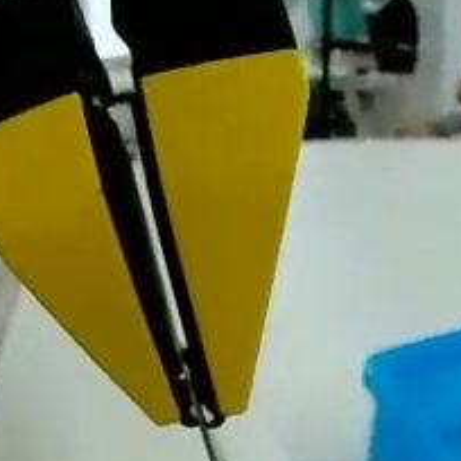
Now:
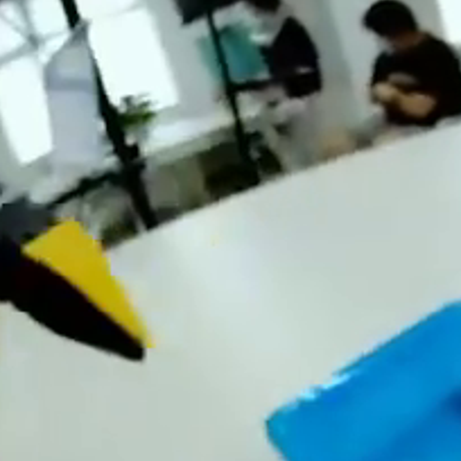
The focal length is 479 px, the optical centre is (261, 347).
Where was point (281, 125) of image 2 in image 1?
[365, 93]
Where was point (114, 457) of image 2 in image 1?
hidden
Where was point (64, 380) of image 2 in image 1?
hidden
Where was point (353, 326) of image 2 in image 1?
[430, 299]
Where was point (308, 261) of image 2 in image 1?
[389, 223]
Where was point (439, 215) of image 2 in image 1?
out of view
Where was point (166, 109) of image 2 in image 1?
hidden
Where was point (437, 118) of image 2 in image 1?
out of view
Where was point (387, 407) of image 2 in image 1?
out of view
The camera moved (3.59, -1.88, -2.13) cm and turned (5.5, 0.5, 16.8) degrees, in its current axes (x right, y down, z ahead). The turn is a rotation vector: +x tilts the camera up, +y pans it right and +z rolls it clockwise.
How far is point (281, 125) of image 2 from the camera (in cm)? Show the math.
Same point in image 1: (365, 93)
Lens distortion: too large to triangulate
Depth: about 193.0 cm
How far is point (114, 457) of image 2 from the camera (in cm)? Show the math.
Same point in image 1: hidden, so can't triangulate
Depth: about 27.9 cm
